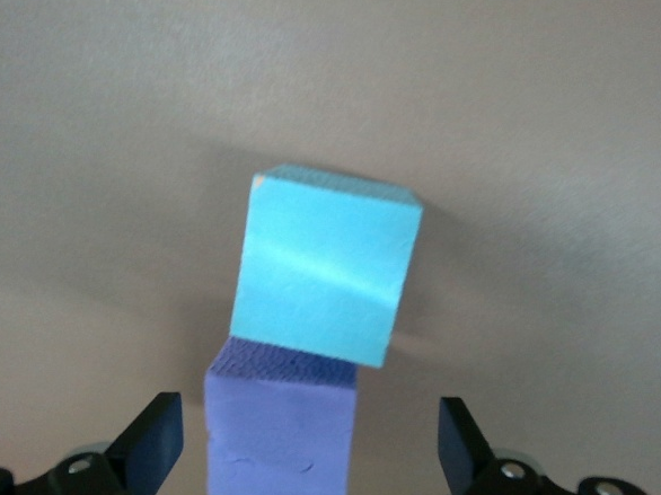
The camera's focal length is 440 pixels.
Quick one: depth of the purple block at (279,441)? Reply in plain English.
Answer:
About 174 mm.
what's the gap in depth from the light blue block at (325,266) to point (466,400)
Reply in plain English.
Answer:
Approximately 74 mm.
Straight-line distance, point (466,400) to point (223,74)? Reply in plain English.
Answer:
Roughly 202 mm.
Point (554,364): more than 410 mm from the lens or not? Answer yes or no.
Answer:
No.
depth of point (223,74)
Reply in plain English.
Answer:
I'd say 198 mm.
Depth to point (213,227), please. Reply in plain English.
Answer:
The depth is 215 mm.
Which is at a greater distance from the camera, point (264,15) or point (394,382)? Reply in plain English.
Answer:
That would be point (394,382).
